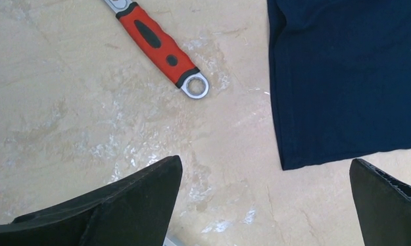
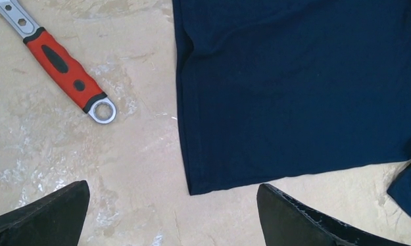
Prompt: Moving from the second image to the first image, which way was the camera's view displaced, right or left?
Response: left

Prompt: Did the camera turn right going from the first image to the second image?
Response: yes

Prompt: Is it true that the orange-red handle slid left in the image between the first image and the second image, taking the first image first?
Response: yes

